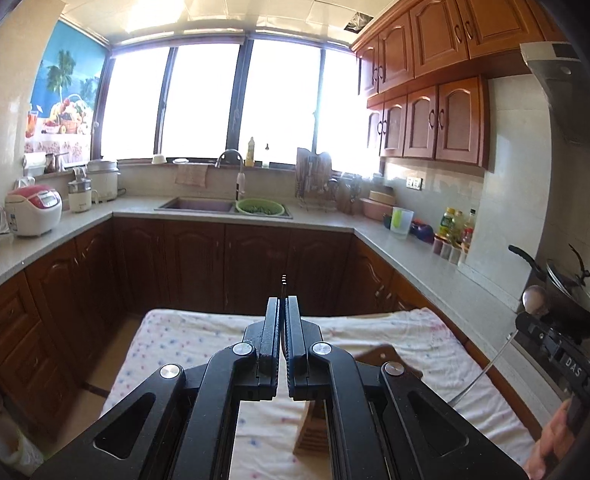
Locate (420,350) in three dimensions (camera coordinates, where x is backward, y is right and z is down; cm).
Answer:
(-46.1, 30.4, 25.9)

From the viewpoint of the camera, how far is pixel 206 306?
1341mm

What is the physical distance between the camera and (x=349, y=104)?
1778 millimetres

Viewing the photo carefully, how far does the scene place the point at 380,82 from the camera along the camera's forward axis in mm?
1224

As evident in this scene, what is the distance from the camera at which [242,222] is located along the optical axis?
121.1cm

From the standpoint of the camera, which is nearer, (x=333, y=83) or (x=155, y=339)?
(x=155, y=339)

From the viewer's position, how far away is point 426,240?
1.252 m

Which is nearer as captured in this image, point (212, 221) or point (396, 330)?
point (396, 330)

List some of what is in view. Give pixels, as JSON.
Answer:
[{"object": "spoon bowl", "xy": [532, 297]}, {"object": "rice cooker", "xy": [33, 214]}, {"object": "sink", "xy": [199, 205]}, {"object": "pot", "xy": [565, 291]}]

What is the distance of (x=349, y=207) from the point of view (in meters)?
1.666

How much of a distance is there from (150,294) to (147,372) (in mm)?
1156

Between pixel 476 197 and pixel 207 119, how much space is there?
6.404ft

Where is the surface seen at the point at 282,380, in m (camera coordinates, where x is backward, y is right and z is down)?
(-0.365, -0.018, 0.248)

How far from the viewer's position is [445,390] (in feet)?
1.095

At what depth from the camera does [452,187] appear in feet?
3.786

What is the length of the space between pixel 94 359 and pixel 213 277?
88.9 centimetres

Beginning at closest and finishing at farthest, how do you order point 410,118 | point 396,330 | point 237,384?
point 237,384
point 396,330
point 410,118

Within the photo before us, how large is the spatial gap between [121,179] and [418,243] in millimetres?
2170
